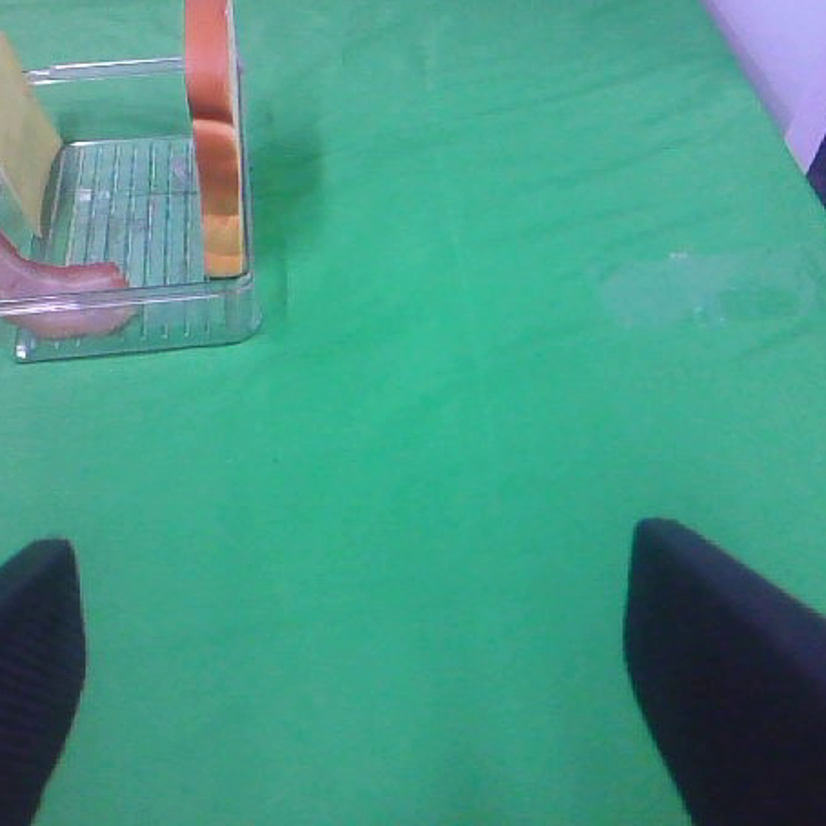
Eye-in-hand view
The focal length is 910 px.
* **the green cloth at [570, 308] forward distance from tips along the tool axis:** 34.4 centimetres
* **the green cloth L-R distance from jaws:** Right 12.5 centimetres
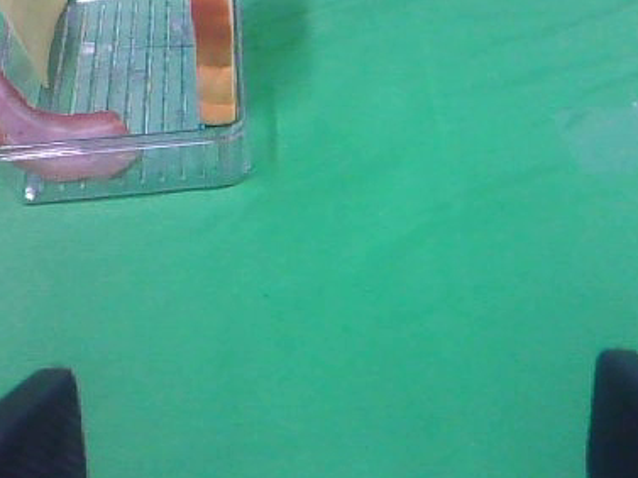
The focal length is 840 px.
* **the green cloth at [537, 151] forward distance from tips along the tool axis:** 34.5 centimetres
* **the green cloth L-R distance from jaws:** Right 12.5 centimetres
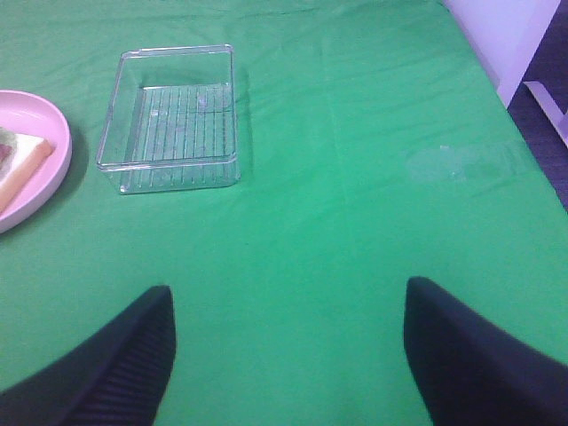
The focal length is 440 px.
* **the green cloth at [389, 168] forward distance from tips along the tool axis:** 35.0 centimetres
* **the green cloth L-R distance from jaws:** Right 12.0 centimetres
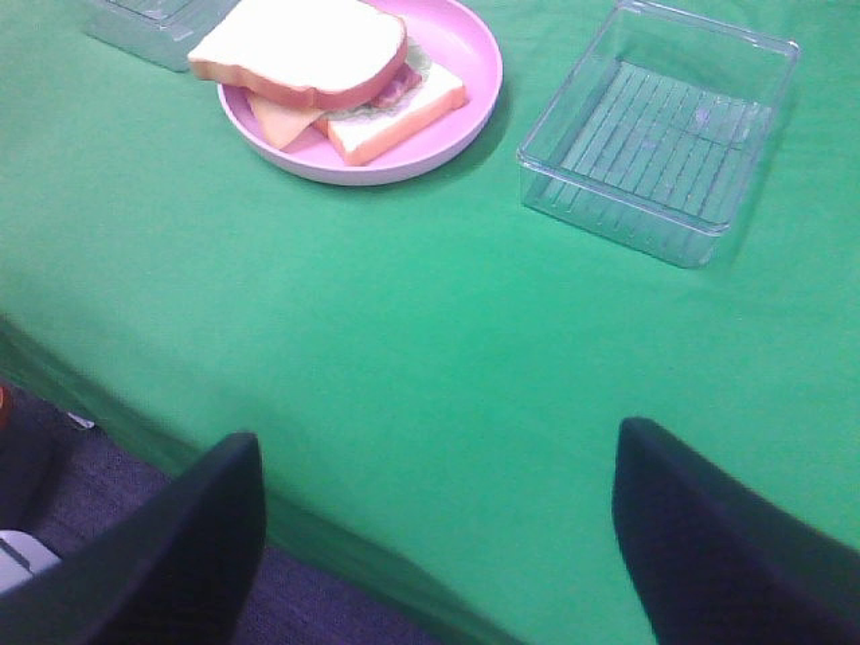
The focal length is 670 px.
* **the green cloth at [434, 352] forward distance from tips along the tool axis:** 25.5 centimetres
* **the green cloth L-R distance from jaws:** Right 0.8 centimetres
